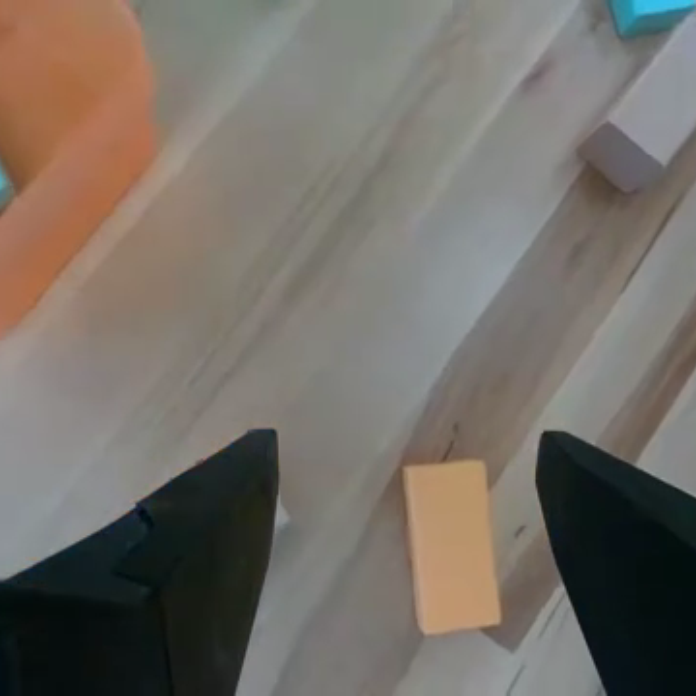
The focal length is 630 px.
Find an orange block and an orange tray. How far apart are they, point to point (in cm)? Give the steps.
Orange block: pixel (449, 546), depth ≈ 23.2 cm
Orange tray: pixel (29, 231), depth ≈ 19.5 cm
Gap across the image ≈ 17.5 cm
Depth gap = 23.2 - 19.5 = 3.7 cm
Total distance = √(gap across the image² + depth gap²) = √(17.5² + 3.7²) = 17.9 cm
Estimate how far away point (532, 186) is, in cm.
26.4
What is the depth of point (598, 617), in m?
0.09
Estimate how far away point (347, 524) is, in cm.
24.2
